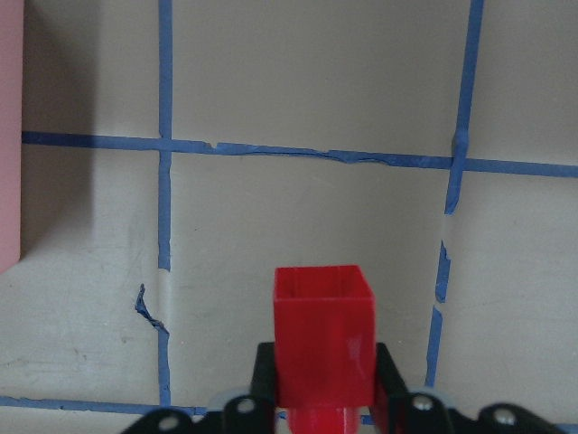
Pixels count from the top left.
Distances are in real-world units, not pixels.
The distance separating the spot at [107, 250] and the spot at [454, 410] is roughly 31.1 centimeters.
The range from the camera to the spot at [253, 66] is 32.5 centimeters.
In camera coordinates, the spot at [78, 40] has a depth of 32.0 centimeters.
